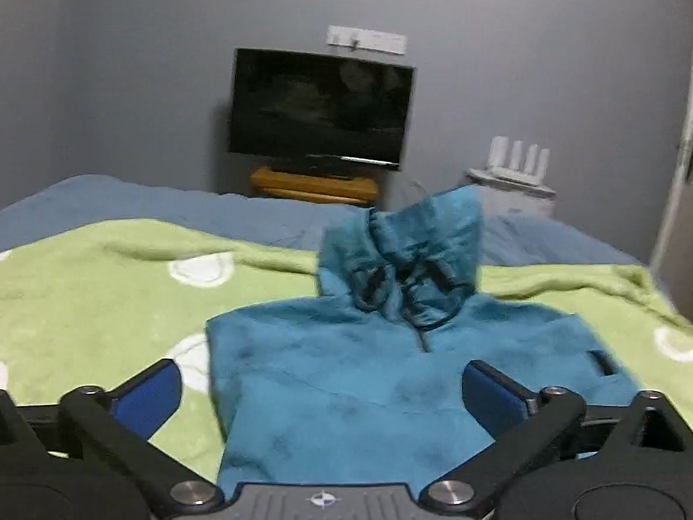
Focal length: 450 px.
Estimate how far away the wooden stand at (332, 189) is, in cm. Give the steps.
Actual size ≈ 55.4 cm
Edges: (251, 180), (378, 194)
Size in the image = √((378 - 251)² + (194 - 180)²) = 128 px
Distance from the camera = focal length × actual size / size in the image = 450 × 55.4 / 128 = 194.8 cm
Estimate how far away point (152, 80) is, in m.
1.974
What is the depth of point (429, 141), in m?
1.991
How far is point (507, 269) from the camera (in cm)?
84.2
